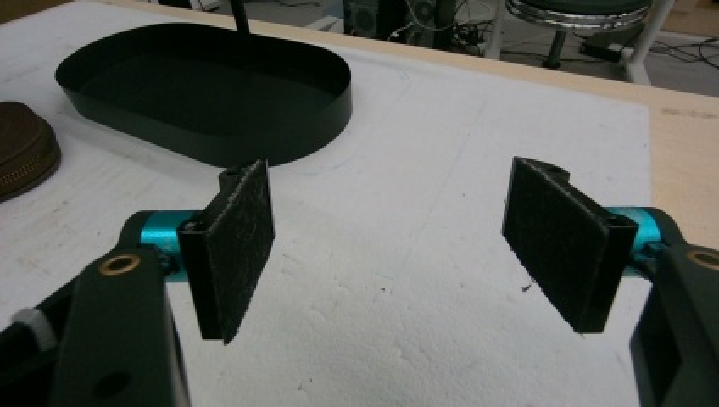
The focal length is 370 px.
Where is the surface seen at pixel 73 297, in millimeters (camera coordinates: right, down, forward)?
(-50, 16, 64)

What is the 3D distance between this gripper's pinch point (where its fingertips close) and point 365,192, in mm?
138

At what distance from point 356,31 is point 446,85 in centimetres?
136.6

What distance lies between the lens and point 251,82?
0.365 meters

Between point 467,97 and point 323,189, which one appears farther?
point 467,97

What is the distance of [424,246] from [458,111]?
5.94 inches

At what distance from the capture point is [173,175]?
27.1 cm

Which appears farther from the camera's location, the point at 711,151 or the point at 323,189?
the point at 711,151

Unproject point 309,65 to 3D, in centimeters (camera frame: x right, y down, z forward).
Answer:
(-4.8, -13.4, 35.8)

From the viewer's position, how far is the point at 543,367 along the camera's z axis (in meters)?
0.165

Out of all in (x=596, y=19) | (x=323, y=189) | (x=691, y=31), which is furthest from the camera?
(x=691, y=31)

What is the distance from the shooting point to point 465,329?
179 millimetres

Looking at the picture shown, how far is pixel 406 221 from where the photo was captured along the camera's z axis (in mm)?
230

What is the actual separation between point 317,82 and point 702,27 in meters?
2.348

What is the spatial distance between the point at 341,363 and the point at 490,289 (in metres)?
0.086

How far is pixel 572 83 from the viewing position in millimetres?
365

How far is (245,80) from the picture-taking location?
0.369 m

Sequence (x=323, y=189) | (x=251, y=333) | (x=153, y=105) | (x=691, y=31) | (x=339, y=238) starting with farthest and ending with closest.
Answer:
(x=691, y=31) > (x=153, y=105) > (x=323, y=189) > (x=339, y=238) > (x=251, y=333)

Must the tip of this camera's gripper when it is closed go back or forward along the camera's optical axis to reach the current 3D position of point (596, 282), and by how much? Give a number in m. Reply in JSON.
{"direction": "back", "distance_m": 0.037}

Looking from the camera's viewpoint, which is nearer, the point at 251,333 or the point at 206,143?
the point at 251,333

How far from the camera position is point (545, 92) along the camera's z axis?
0.330 m

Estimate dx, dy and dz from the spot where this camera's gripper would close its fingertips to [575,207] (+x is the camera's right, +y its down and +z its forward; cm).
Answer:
(3.9, -0.5, -3.2)

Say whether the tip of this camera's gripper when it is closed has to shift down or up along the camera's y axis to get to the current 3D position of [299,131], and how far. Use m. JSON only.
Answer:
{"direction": "up", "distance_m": 0.057}

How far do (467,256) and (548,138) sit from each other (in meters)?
0.138

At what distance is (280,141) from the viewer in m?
0.260

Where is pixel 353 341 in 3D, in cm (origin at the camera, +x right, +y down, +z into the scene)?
(-0.3, 6.7, 17.8)

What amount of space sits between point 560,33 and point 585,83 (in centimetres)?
75.7
